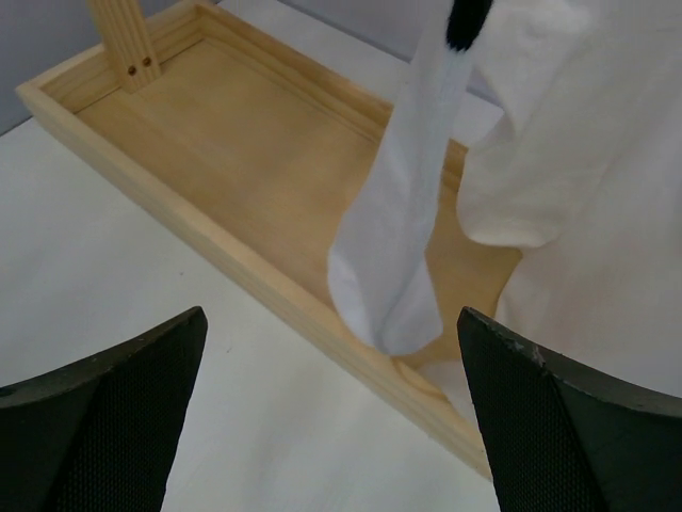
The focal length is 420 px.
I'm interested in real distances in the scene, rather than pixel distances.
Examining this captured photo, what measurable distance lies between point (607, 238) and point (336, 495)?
25.0 cm

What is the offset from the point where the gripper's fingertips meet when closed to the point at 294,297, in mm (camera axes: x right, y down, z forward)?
(-31, 8, 168)

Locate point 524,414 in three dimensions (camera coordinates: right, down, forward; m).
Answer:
(0.044, 0.037, 0.098)

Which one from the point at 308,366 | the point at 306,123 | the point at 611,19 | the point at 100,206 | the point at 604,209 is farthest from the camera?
the point at 306,123

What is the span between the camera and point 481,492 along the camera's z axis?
1.006 ft

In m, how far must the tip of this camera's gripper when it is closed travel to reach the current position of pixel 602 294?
0.18

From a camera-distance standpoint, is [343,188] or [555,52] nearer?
[555,52]

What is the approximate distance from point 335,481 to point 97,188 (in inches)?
13.92

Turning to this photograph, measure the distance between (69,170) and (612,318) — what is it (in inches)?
19.13

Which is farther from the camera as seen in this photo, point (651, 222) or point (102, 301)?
point (102, 301)

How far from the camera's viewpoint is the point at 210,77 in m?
0.50

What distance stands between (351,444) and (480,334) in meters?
0.22

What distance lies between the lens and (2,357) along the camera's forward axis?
0.33 metres

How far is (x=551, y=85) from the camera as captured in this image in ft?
0.75

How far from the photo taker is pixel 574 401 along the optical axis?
77mm

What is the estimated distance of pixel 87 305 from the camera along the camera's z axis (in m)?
0.35

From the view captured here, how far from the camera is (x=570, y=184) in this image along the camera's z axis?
28.6 cm

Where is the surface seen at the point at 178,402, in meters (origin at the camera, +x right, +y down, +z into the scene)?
(-0.049, 0.043, 0.125)

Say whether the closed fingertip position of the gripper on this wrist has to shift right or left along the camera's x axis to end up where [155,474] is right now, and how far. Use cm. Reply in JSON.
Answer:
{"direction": "left", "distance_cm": 4.6}

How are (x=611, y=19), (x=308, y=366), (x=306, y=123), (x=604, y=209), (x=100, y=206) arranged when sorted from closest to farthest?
(x=611, y=19) < (x=604, y=209) < (x=308, y=366) < (x=100, y=206) < (x=306, y=123)

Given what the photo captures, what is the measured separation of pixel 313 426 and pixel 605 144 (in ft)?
0.92

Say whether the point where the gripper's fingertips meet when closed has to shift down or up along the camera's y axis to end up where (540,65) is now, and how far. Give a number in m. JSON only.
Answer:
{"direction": "up", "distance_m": 0.123}

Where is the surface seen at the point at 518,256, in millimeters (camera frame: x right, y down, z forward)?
(173, -3, 406)

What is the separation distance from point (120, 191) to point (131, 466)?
378 mm

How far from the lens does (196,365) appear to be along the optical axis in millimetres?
141

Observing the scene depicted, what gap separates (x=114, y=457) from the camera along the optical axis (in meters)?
0.09

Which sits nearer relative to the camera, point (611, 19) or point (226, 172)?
point (611, 19)
